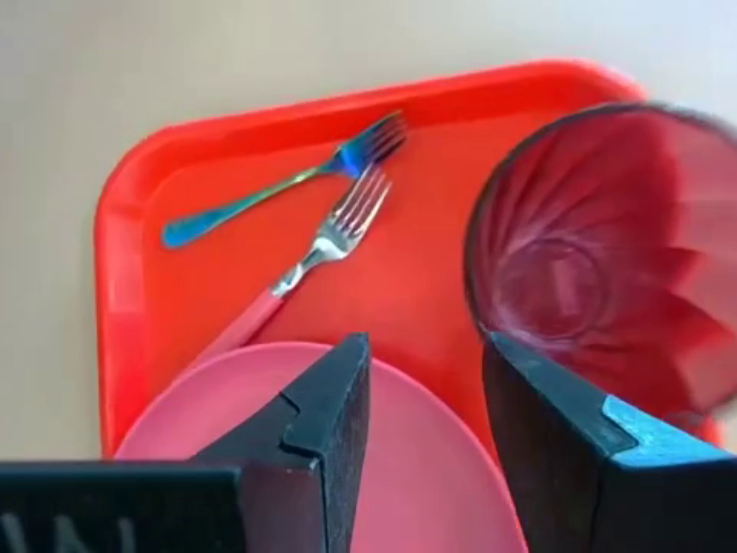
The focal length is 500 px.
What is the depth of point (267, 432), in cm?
6.3
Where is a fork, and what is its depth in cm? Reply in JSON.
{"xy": [370, 146], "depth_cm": 31.1}
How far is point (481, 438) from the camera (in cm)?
29.2
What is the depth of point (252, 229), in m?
0.332
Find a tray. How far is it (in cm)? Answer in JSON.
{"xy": [172, 294], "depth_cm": 34.0}
